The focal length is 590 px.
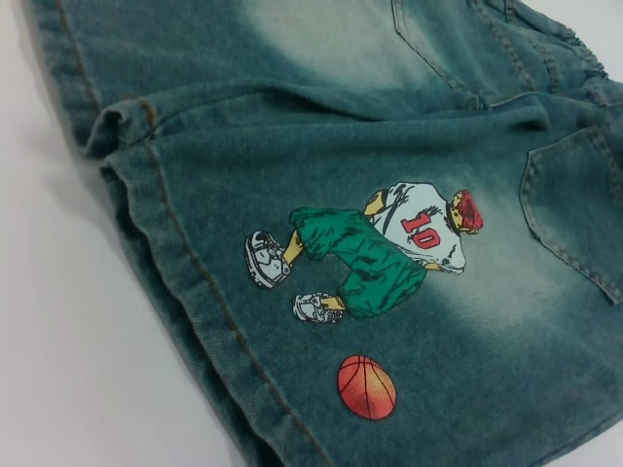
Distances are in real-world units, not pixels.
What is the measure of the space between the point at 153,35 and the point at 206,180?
9.3 centimetres

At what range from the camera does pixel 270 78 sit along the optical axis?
12.60 inches

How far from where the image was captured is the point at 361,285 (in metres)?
0.27

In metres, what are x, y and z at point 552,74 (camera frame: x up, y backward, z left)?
(0.138, -0.506, -0.209)

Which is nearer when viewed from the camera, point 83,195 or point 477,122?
point 83,195

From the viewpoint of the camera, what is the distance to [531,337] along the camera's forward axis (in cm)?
31.1

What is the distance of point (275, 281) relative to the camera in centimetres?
24.4

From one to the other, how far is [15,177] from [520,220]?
0.929 feet

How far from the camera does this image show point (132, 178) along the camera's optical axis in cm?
22.7

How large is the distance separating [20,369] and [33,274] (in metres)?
0.03

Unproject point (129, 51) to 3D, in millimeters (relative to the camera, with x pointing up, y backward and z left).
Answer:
(87, -278, 81)

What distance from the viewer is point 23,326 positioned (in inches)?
7.50

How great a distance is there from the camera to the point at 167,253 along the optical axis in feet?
0.73

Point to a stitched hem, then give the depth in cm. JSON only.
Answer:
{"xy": [185, 282], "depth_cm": 22.2}

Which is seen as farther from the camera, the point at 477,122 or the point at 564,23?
the point at 564,23

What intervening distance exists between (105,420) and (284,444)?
6.2 centimetres

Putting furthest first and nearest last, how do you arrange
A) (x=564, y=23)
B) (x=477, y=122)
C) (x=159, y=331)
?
(x=564, y=23) > (x=477, y=122) > (x=159, y=331)

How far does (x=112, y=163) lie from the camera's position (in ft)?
0.74
